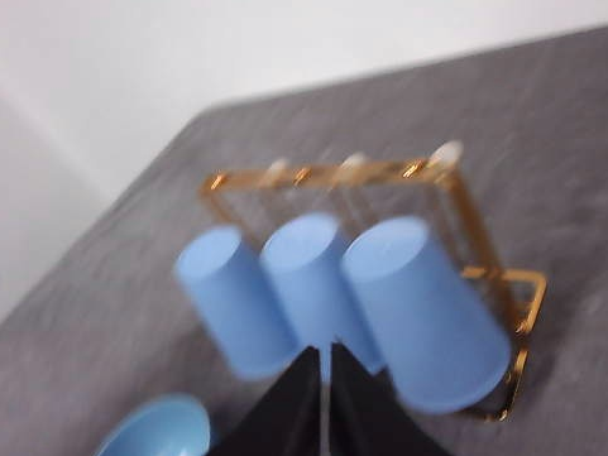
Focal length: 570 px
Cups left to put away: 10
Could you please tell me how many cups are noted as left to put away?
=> 10 cups
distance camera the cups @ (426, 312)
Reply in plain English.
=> From where the picture was taken, the cups @ (426, 312) are about 329 mm away.
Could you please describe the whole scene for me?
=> Three light blue cups are lined up on a gold-coloured rack with white-tipped ends, standing on a dark grey surface. Part of a rounded, lighter blue object is visible at the lower left, and the dark fingers of a gripper are at the bottom. The view is rather blurry, with a pale area beyond the grey surface.
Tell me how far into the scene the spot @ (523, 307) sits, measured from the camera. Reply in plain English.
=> From the viewpoint of this photo, the spot @ (523, 307) is 435 mm away.
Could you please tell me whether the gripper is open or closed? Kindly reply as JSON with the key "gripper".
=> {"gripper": "closed"}
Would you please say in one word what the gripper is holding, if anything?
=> Nothing
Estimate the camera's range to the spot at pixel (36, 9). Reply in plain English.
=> From the viewpoint of this photo, the spot at pixel (36, 9) is 1116 mm away.
